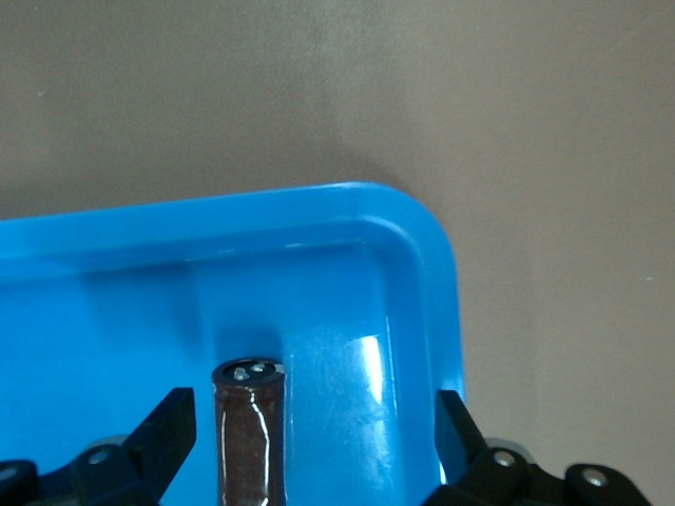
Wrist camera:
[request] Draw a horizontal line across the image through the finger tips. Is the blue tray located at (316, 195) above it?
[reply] Yep.
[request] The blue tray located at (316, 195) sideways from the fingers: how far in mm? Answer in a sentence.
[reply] My estimate is 2 mm to the right.
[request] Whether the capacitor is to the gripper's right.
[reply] Nope
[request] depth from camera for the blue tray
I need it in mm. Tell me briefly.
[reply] Depth: 144 mm.
